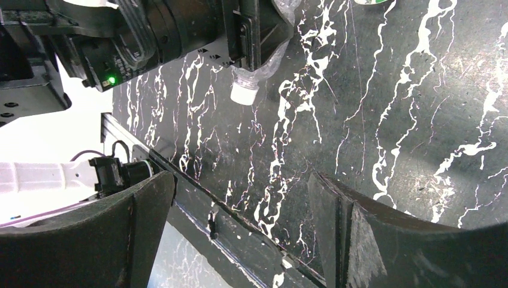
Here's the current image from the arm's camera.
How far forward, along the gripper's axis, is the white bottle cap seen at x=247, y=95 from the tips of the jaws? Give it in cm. Roughly 16.4 centimetres ahead of the tips.
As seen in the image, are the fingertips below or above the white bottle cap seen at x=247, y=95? The fingertips appear below the white bottle cap seen at x=247, y=95 in the image.
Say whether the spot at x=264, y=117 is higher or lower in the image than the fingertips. The spot at x=264, y=117 is higher in the image.
